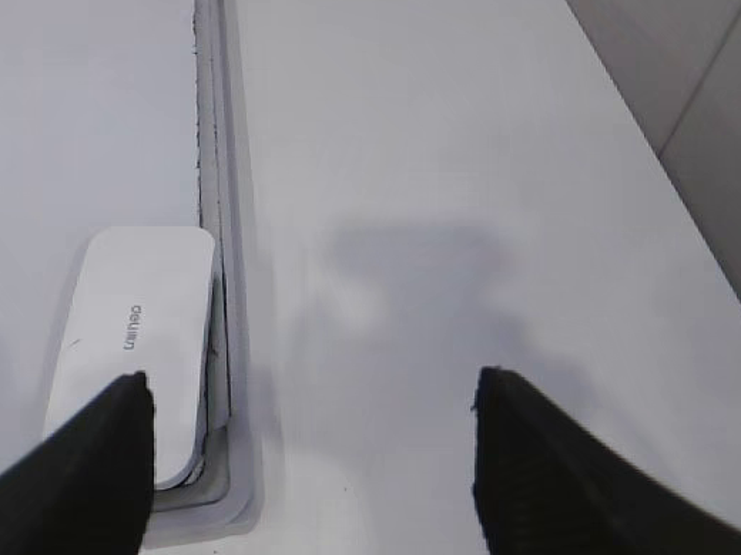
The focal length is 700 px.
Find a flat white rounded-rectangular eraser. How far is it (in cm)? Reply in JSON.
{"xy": [137, 345], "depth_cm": 31.7}
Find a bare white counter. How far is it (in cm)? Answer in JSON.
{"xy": [431, 165], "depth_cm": 43.8}
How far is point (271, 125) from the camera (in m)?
0.46
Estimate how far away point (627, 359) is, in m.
0.36
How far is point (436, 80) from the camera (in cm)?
48.7
